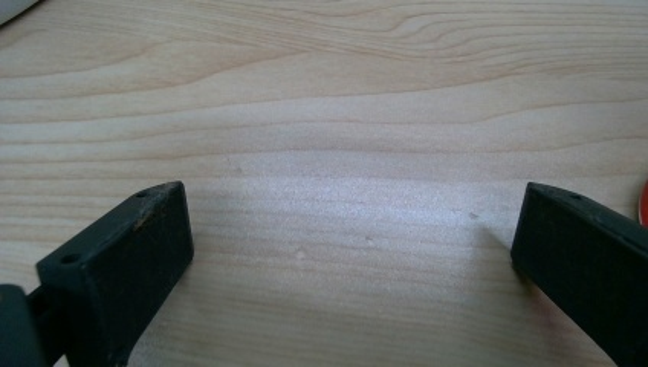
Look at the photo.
What's the z-distance of the spot at (622, 133) from the camera? Answer: 0.112 meters
How far from the spot at (173, 80) is the spot at (231, 230)? Answer: 0.064 meters
Find the real distance, not the image one, between the spot at (622, 133) and the spot at (612, 64). Answer: 0.032 meters
